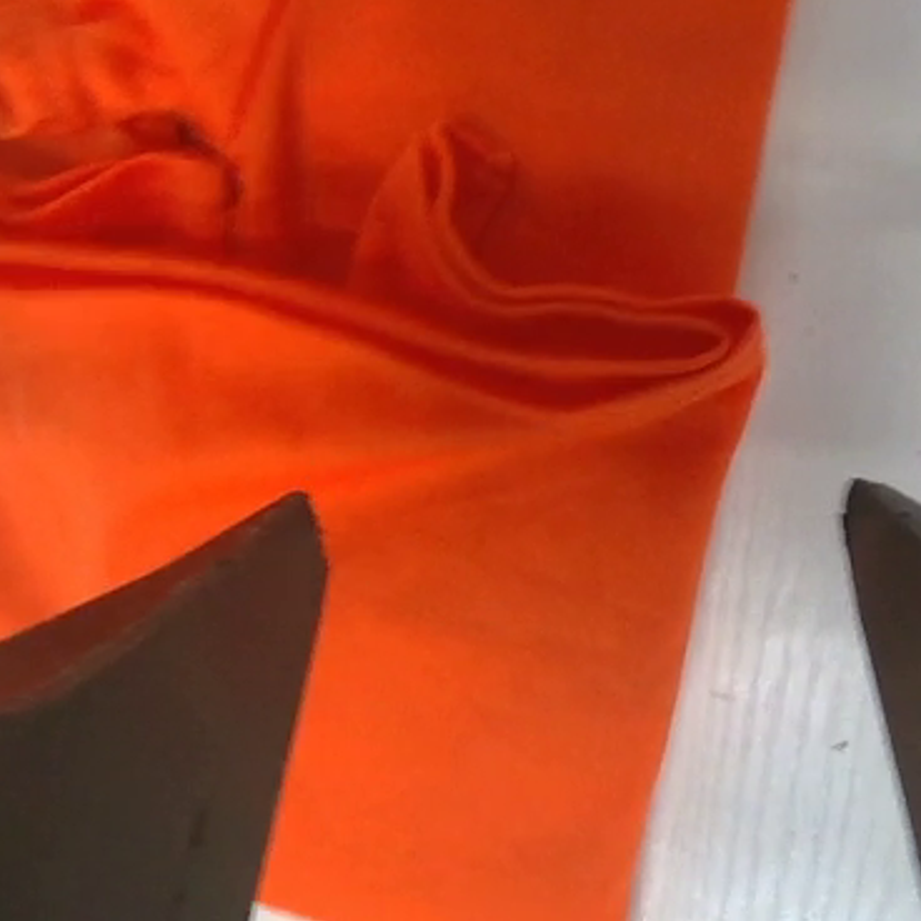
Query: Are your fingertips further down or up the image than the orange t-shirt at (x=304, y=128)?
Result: down
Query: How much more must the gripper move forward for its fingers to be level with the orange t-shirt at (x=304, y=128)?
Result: ~10 centimeters
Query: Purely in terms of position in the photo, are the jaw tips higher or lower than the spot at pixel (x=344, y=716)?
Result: higher
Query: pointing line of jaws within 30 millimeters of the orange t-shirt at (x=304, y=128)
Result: no
